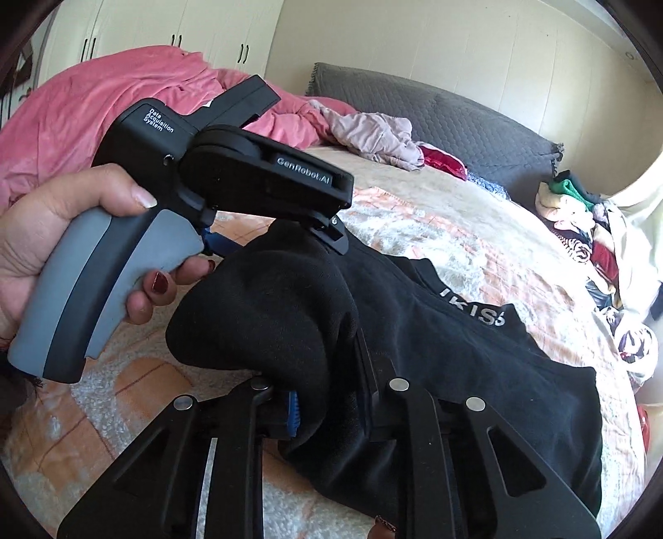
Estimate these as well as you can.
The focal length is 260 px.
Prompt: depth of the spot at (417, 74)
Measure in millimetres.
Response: ~1550 millimetres

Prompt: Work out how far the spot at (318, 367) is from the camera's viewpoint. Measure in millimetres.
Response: ~94 millimetres

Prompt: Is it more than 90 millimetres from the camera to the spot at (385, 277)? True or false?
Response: true

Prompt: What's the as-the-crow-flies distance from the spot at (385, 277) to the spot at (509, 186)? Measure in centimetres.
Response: ~185.7 centimetres

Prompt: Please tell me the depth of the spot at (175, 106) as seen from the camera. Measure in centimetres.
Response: ~36.8 centimetres

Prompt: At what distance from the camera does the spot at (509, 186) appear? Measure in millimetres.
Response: ~1429 millimetres

